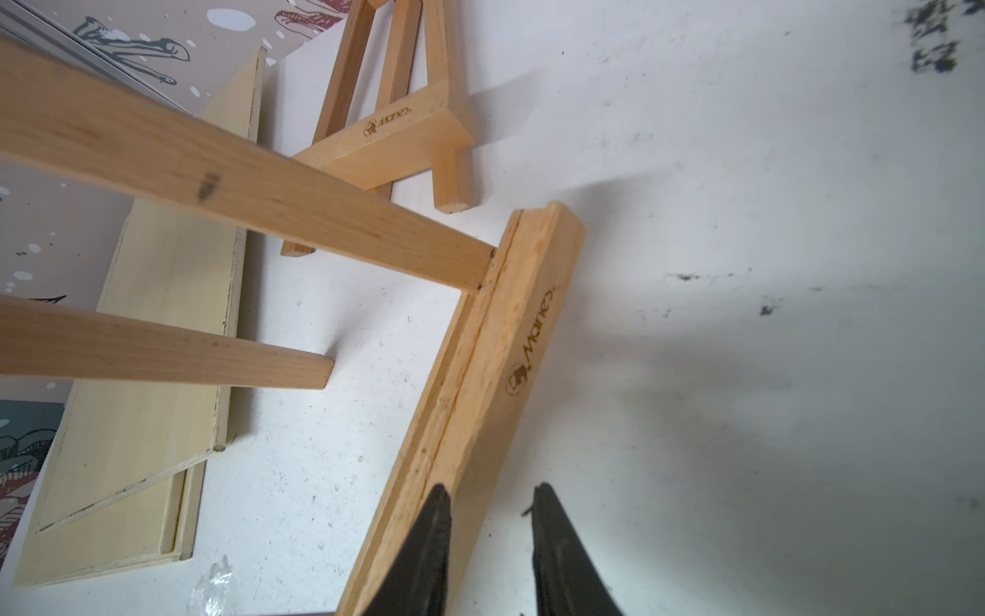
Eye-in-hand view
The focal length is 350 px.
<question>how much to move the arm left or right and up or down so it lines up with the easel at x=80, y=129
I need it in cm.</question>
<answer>Left by 8.4 cm, up by 8.6 cm</answer>
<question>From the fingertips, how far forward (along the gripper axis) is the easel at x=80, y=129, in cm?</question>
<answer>1.4 cm</answer>
